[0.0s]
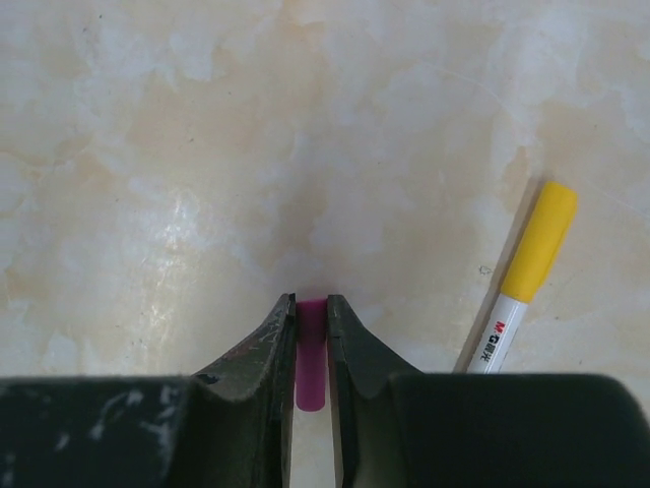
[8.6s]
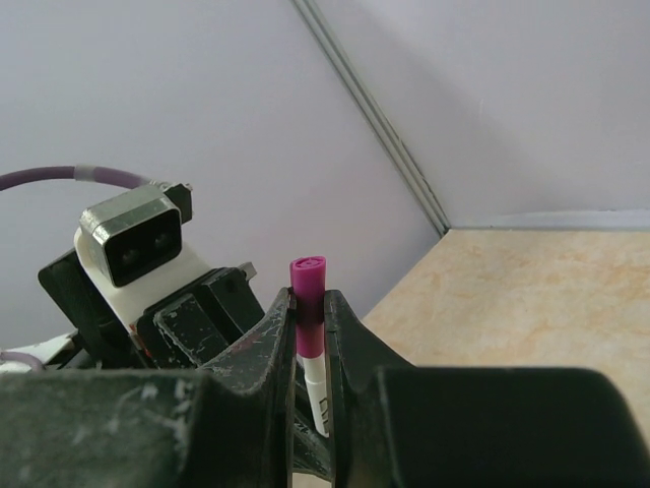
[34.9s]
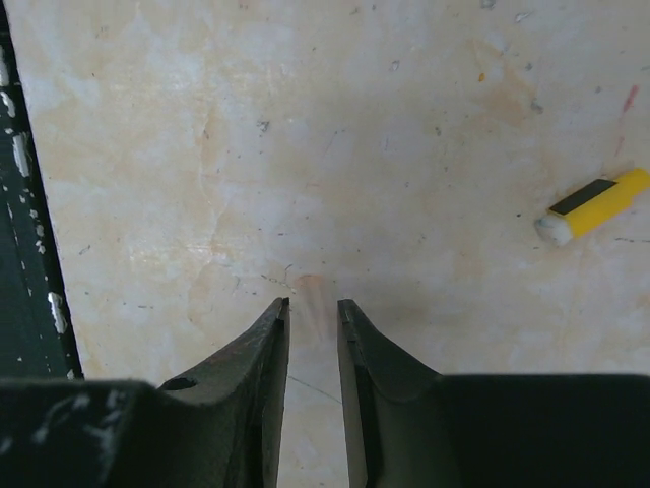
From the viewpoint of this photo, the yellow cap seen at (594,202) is 14.7 centimeters away.
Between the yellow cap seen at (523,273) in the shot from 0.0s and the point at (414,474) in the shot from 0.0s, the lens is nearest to the point at (414,474) in the shot from 0.0s.
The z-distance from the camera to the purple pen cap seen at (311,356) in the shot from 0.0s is 14.5 centimeters.
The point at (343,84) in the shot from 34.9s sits 14.3 centimeters from the camera.
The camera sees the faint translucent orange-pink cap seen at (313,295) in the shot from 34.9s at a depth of 16.7 centimeters.
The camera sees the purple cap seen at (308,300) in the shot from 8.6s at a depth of 14.3 centimeters.
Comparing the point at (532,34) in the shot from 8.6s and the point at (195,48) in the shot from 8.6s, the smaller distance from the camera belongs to the point at (532,34) in the shot from 8.6s.
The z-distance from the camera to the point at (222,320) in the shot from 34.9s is 17.0 centimeters.
